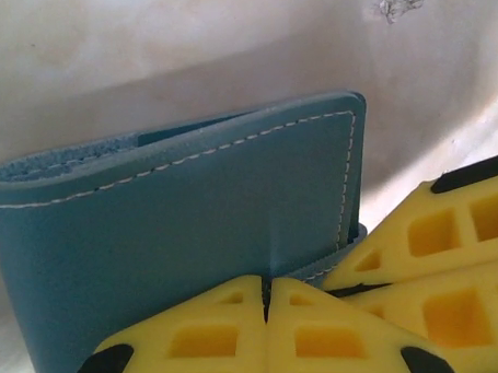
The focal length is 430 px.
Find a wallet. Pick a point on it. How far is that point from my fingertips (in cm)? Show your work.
Where the fingertips would meet: pixel (266, 299), depth ≈ 9.4 cm
Wallet: pixel (113, 229), depth ≈ 6.8 cm
Ahead = object depth − fingertip depth = 6.8 − 9.4 = -2.6 cm
Right of the fingertips ≈ -2.4 cm
Down from the fingertips ≈ -2.1 cm
Distance = √(ahead² + right² + down²) = √((-2.6)² + (-2.4)² + (-2.1)²) = 4.1 cm
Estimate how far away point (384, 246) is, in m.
0.093
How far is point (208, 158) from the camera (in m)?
0.074
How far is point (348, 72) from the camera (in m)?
0.108
